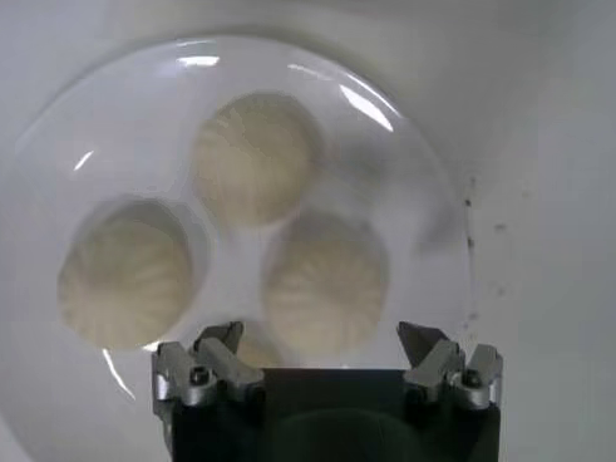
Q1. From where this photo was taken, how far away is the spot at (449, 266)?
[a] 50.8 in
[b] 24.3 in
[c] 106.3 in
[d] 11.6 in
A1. [d] 11.6 in

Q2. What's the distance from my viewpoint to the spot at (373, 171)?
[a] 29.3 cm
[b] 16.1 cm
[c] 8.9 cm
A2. [a] 29.3 cm

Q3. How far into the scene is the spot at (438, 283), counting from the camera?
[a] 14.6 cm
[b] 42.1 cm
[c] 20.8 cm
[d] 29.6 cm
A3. [d] 29.6 cm

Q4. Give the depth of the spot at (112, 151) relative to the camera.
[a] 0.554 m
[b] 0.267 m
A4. [b] 0.267 m

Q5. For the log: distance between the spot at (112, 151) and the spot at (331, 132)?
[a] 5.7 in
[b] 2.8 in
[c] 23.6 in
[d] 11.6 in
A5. [a] 5.7 in

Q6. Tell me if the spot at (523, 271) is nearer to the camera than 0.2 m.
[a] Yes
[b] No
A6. [b] No

